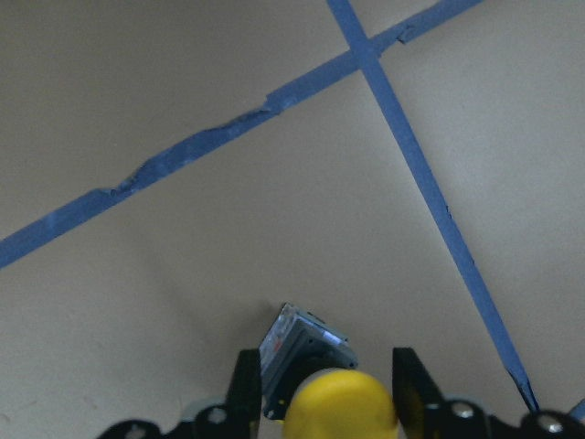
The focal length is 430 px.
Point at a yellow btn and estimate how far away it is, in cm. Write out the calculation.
Pixel: (340, 408)
Opposite edges: (291, 404), (393, 404)
Span in pixels = 393 - 291 = 102 px
Physical span ≈ 3.4 cm
Depth = focal length · physical span / span in pixels = 430 · 3.4 / 102 = 14.3 cm
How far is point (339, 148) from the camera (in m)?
0.20
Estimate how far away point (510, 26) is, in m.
0.22
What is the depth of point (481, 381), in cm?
23.4
